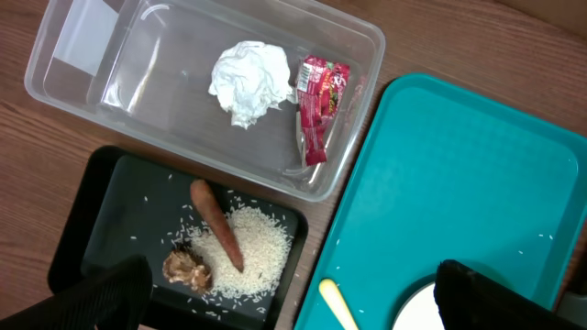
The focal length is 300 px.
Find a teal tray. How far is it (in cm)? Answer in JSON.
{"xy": [468, 187], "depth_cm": 39.7}
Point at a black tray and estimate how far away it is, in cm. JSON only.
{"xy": [113, 215], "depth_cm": 38.1}
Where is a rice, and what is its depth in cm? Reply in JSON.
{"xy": [261, 237], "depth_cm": 38.4}
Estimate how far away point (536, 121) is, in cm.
39.1
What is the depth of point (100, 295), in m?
0.071
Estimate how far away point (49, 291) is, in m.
0.378
